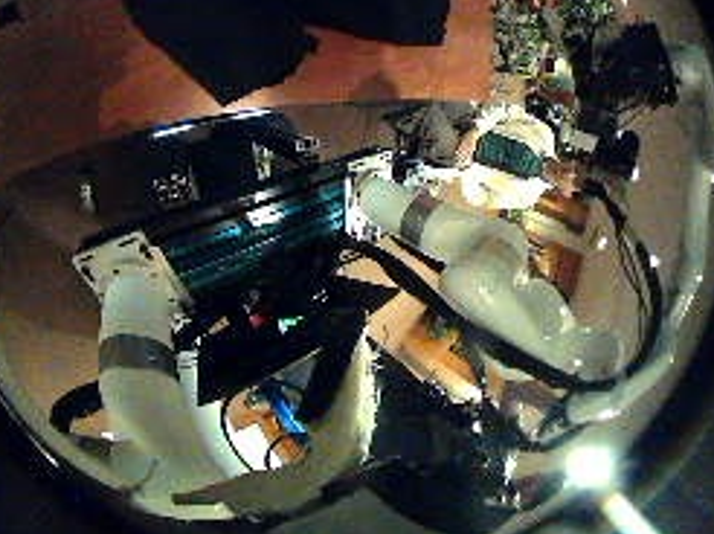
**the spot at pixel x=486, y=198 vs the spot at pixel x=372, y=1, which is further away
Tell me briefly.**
The spot at pixel x=486, y=198, by depth.

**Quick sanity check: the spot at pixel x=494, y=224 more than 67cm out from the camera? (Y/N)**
N

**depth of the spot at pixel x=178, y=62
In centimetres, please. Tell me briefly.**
About 9.2cm.

